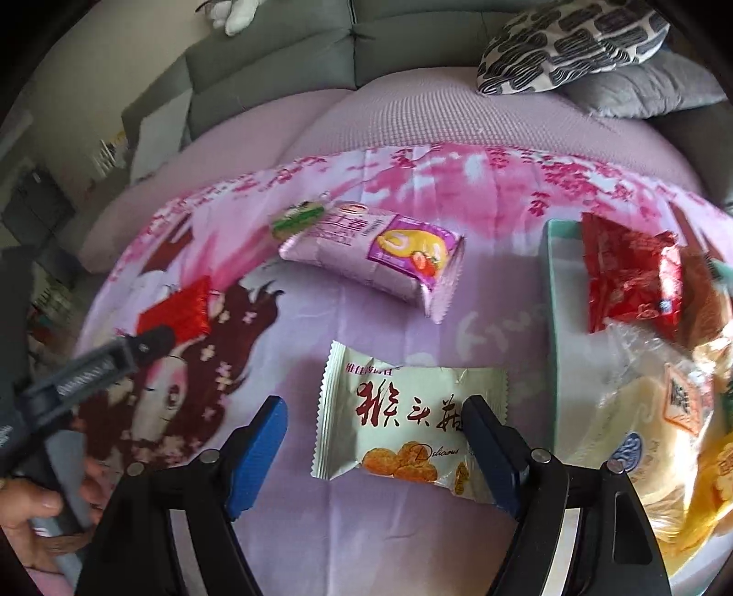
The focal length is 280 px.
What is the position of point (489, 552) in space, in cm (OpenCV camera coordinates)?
(5.4, 10.5, 8.9)

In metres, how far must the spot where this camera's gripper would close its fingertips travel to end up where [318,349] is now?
0.053

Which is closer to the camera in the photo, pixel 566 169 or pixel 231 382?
pixel 231 382

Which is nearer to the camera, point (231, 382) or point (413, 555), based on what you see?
point (413, 555)

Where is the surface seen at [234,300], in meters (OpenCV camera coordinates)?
(-0.109, -0.019, 0.205)

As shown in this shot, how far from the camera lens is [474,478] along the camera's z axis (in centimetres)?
10.3

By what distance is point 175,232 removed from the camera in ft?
0.968

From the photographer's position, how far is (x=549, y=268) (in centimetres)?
12.3

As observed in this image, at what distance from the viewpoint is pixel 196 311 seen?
0.200 m

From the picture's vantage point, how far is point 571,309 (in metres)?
0.132

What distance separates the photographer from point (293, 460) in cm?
13.5

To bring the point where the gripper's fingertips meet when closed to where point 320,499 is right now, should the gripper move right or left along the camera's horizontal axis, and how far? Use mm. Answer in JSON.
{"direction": "left", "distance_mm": 27}

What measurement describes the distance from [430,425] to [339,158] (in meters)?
0.293

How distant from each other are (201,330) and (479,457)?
21.0 cm

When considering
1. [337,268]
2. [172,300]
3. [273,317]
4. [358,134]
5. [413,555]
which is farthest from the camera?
[358,134]

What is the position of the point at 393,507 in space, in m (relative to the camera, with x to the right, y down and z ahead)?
(0.010, 0.086, 0.112)

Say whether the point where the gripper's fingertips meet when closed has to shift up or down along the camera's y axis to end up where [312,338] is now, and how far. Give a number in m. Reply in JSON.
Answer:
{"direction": "up", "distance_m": 0.027}

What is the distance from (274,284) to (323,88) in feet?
2.764

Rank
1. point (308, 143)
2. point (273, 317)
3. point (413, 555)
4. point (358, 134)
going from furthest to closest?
point (308, 143) → point (358, 134) → point (273, 317) → point (413, 555)

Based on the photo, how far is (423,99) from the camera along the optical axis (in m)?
0.327

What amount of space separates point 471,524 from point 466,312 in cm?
11.2

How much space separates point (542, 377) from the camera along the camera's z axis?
12.4cm

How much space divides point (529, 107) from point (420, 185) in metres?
0.257

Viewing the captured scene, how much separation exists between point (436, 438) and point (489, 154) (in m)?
0.258

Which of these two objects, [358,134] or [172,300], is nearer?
[172,300]

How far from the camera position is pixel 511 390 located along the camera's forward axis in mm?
125

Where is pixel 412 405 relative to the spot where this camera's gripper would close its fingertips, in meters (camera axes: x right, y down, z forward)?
(0.016, -0.002, -0.012)
